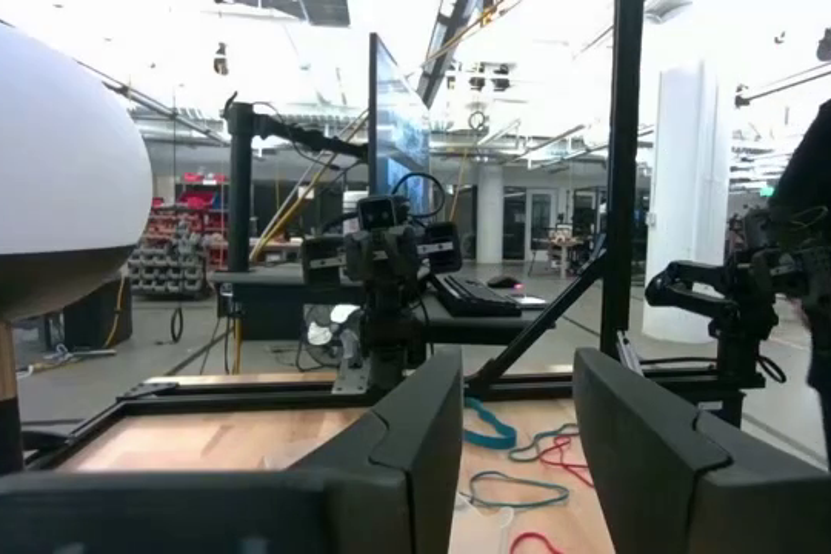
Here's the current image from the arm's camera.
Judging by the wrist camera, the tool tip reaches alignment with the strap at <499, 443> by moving down.
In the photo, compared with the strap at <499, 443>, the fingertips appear higher.
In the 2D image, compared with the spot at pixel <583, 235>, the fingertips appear lower.
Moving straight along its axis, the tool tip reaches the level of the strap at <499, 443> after 11.8 in.
